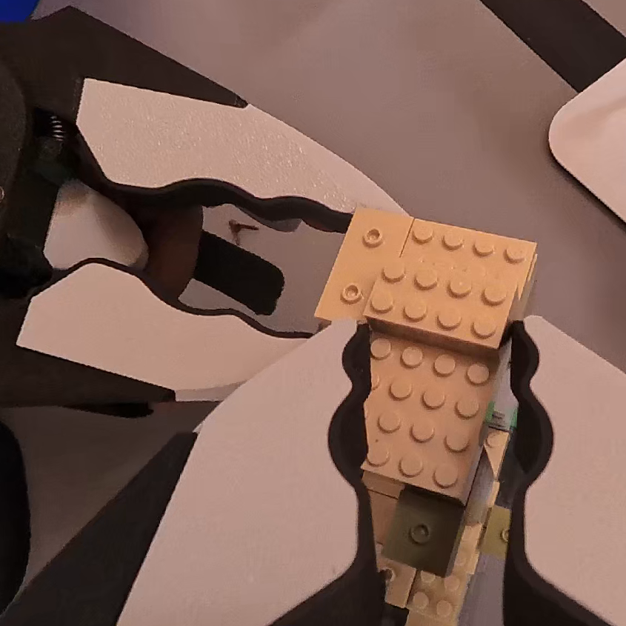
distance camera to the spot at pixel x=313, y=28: 17.1 inches.
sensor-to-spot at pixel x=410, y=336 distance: 5.4 inches.
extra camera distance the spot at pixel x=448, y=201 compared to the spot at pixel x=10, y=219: 6.8 inches.
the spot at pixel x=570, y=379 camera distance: 3.8 inches.
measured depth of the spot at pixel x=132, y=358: 6.6 inches.
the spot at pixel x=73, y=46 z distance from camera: 7.0 inches.
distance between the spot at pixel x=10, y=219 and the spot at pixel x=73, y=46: 1.9 inches.
